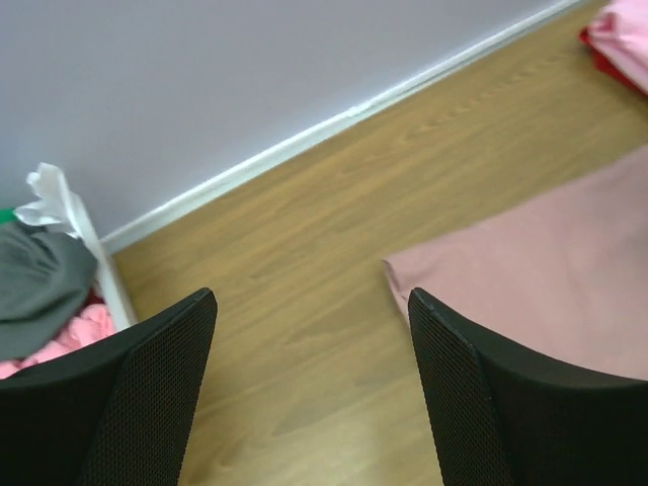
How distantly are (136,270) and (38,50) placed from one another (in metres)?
0.264

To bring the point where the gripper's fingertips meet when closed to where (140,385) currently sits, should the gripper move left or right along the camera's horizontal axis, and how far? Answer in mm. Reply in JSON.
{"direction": "left", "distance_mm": 37}

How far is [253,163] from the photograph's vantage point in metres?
0.558

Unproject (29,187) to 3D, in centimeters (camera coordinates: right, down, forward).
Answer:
(-34.7, -7.0, 45.9)

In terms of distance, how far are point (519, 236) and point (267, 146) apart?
348 millimetres

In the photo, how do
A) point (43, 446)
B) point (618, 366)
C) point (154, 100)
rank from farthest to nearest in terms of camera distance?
point (154, 100) > point (618, 366) > point (43, 446)

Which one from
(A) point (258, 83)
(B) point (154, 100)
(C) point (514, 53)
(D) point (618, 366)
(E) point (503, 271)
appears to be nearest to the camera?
(D) point (618, 366)

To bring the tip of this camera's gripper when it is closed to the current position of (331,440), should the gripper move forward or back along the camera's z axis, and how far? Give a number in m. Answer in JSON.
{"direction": "forward", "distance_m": 0.219}

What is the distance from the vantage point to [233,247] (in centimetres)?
49.7

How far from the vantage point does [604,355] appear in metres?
0.347

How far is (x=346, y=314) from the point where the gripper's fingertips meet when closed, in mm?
279

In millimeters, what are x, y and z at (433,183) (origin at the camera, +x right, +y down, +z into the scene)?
(127, -76, 471)

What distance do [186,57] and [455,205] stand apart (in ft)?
1.095

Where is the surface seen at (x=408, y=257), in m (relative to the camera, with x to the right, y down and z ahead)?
(0.088, 0.011, 0.427)

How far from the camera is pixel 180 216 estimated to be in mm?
544

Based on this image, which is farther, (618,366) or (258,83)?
(258,83)

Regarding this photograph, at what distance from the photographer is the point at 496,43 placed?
55.5cm

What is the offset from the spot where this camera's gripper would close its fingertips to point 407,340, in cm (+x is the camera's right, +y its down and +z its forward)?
(8.7, 7.4, 24.6)

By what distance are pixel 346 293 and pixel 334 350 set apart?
6.4 centimetres

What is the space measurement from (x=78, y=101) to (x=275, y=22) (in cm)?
22.3

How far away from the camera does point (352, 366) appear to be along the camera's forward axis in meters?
0.396

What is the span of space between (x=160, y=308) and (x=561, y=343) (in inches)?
17.13

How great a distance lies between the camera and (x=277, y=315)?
440 mm

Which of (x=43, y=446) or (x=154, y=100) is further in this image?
(x=154, y=100)

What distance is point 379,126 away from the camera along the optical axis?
1.750ft

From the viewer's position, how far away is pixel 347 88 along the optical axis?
1.771 feet

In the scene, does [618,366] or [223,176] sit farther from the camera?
[223,176]
